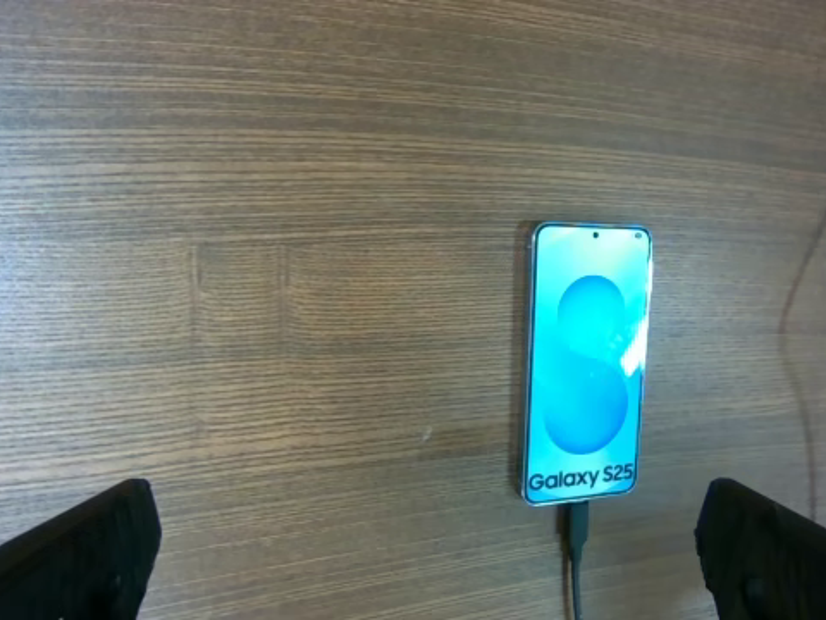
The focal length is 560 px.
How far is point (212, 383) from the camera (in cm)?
24.4
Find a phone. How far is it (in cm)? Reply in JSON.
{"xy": [591, 257], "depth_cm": 28.7}
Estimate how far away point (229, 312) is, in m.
0.243
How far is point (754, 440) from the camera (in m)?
0.347
